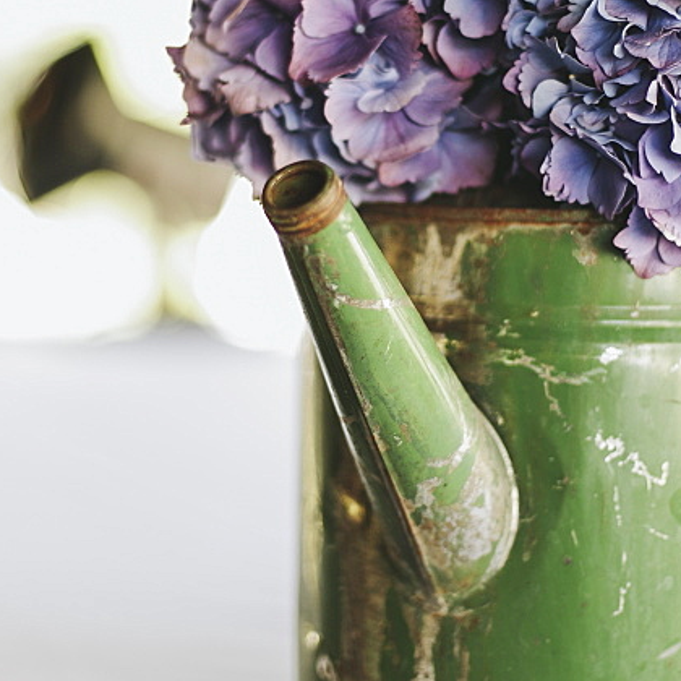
What is the depth value of the watering can spout? Answer: Around 845 mm
i need the depth for the green watering can Answer: Around 881 mm
What depth does the camera see pixel (591, 25) at? Answer: Around 835 mm
How far from the camera would you say pixel (558, 603) is? Answer: Around 882 mm
Does pixel (506, 132) lie beyond 2000 mm of the camera? Answer: No
Find out if pixel (467, 566) is farther than 400 mm from the camera Answer: Yes
